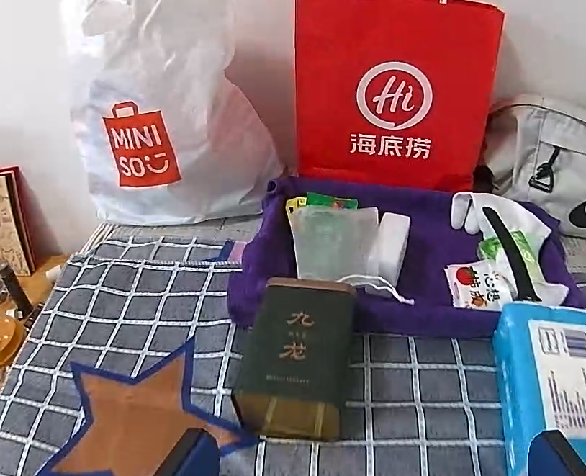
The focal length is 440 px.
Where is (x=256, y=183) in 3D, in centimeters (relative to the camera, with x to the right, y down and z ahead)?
(-4.5, -6.7, 54.2)

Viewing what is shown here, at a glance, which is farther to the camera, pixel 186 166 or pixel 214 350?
pixel 186 166

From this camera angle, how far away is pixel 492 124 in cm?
56.5

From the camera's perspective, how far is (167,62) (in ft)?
1.350

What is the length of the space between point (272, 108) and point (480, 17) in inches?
12.46

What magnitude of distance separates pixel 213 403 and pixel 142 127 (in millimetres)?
288

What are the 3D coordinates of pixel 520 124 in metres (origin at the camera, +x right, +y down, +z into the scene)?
(0.277, -0.155, 0.495)

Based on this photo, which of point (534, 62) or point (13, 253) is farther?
point (13, 253)

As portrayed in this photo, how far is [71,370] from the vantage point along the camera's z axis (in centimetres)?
38.2

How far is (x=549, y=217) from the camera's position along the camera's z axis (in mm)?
492

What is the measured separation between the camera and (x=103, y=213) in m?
0.573

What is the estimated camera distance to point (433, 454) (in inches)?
11.95

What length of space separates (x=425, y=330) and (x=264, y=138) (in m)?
0.301

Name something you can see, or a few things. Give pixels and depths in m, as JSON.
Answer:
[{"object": "red paper bag", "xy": [396, 83], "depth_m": 0.475}, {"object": "dark green tea tin", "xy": [295, 364], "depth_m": 0.311}, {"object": "brown star", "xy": [129, 428], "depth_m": 0.335}, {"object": "purple cloth", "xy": [252, 292], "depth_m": 0.400}, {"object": "white Miniso bag", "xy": [151, 104], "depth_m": 0.430}]

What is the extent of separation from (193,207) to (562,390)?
43.5 cm

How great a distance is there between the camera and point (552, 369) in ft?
0.963

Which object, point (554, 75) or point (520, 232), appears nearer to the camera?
point (520, 232)

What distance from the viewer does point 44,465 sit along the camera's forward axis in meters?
0.303
